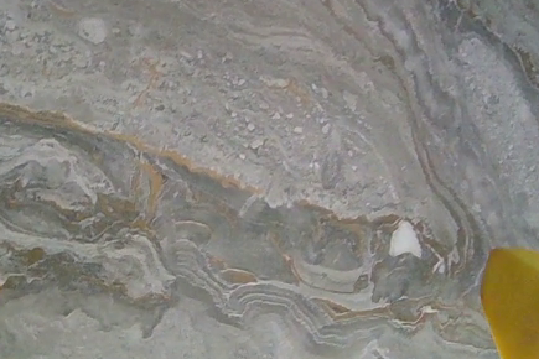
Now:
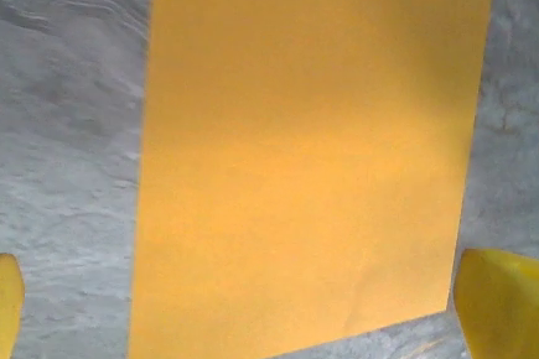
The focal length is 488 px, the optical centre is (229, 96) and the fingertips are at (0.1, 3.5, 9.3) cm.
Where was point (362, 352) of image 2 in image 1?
out of view
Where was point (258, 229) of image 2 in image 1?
out of view
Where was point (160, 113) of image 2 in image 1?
out of view
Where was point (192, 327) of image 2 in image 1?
out of view
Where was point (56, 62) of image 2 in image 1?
[243, 354]
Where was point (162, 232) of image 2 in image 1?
out of view
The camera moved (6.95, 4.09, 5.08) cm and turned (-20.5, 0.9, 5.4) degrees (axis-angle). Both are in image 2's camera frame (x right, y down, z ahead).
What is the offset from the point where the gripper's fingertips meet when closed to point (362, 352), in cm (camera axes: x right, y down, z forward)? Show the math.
Same point in image 1: out of view, so can't triangulate
Depth ≈ 26.2 cm
Right of the camera ≈ 7.2 cm
Down from the camera ≈ 13.9 cm
From the fingertips = (right, down, depth) - fingertips = (7.2, 13.9, 26.2) - (0.1, 3.5, 9.3) = (7.1, 10.4, 16.9) cm
Is that point where the fingertips would close? no
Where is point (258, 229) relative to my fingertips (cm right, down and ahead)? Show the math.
Same point in image 1: out of view, so can't triangulate
Depth ≈ 22.0 cm
Right of the camera = (x - centre x) · depth / focal length = (258 - 229) · 22.0 / 488 = 1.3 cm
Down from the camera = (y - centre y) · depth / focal length = (229 - 96) · 22.0 / 488 = 6.0 cm
From the fingertips = (right, down, depth) - fingertips = (1.3, 6.0, 22.0) - (0.1, 3.5, 9.3) = (1.2, 2.5, 12.7) cm
Is that point where the fingertips would close? no
